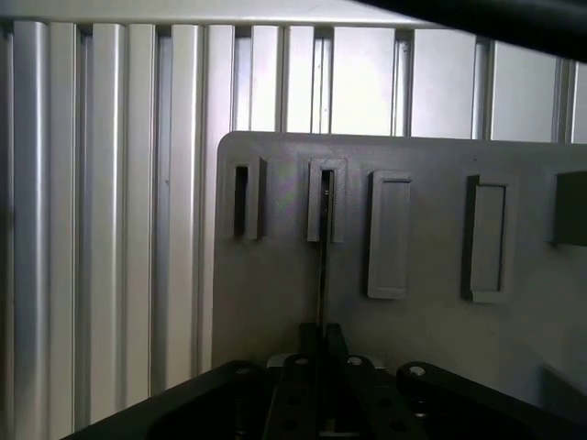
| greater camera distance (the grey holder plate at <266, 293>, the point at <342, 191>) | the grey holder plate at <266, 293> |
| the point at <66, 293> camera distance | 19 cm |
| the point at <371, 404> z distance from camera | 8 cm |
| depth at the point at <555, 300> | 17 cm |
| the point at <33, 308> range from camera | 19 cm |
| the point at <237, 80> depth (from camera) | 18 cm |
